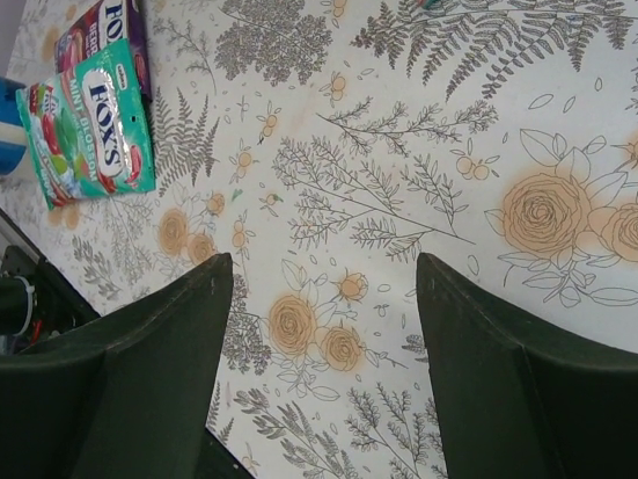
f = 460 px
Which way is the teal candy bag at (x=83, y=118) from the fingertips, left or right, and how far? Something like 23 cm left.
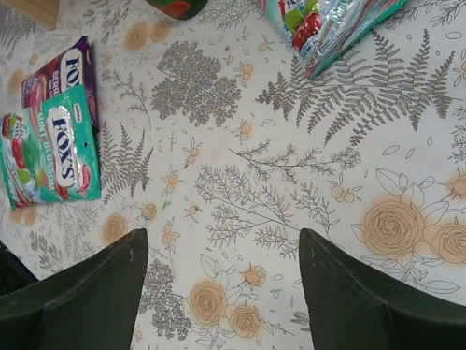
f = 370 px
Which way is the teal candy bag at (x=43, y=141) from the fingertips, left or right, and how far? Something like 23 cm left.
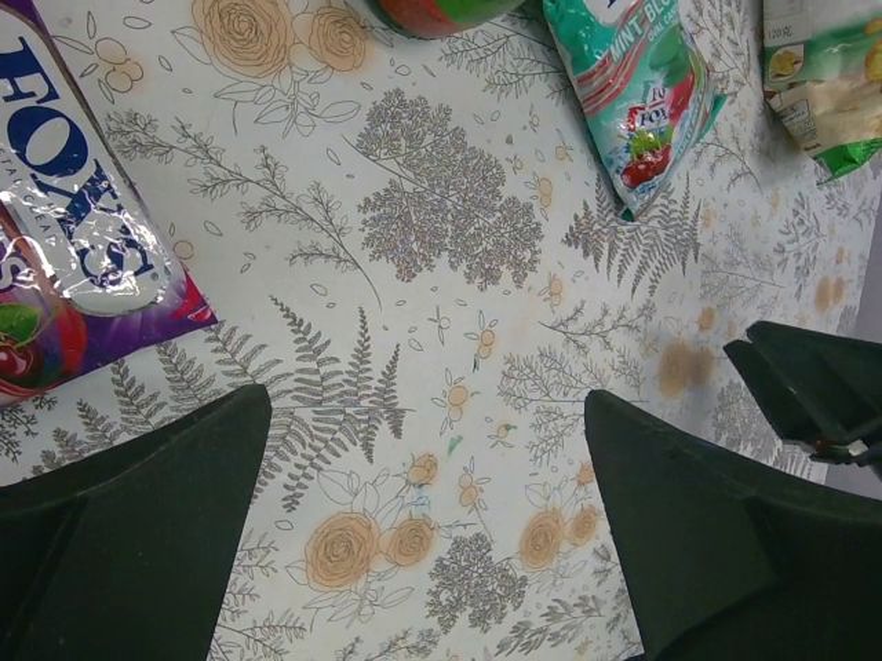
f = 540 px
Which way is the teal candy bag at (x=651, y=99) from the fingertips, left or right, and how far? Something like 13 cm right.
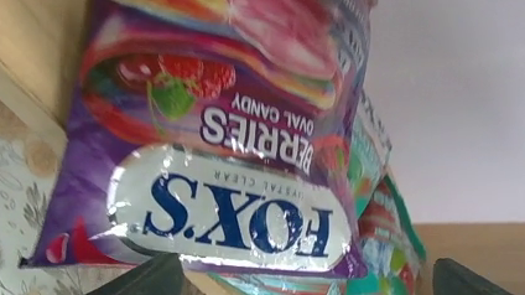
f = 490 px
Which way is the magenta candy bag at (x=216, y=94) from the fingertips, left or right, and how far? Something like 3 cm left.
